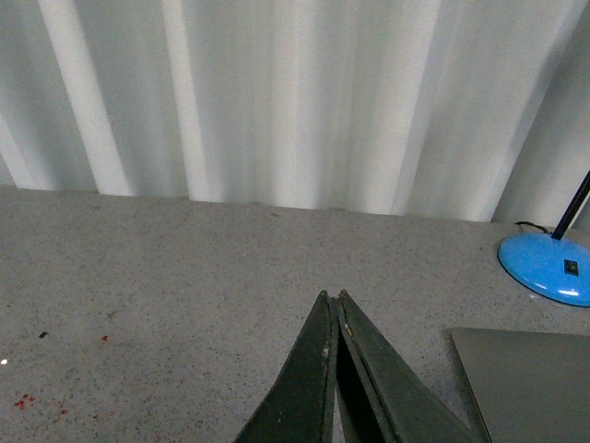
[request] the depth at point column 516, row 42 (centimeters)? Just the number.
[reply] 45.9
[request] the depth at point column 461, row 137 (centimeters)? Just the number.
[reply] 54.2
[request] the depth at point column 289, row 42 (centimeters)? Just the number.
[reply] 46.4
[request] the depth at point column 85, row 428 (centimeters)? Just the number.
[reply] 29.5
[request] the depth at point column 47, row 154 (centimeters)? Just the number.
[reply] 60.2
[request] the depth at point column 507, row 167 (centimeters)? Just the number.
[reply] 54.6
